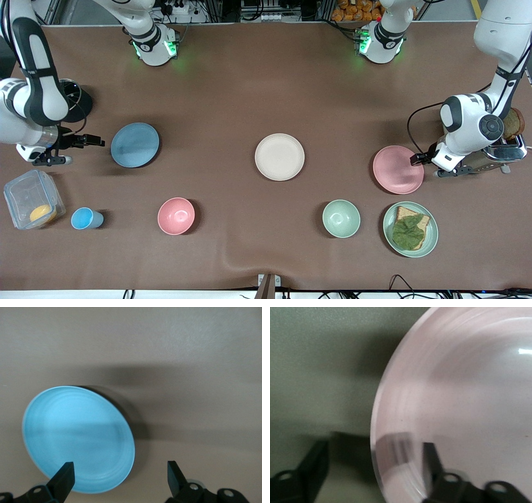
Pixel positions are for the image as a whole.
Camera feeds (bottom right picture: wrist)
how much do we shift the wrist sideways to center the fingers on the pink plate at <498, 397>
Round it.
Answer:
I'd say 8 cm to the right.
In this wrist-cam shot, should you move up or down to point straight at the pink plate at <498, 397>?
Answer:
Direction: up.
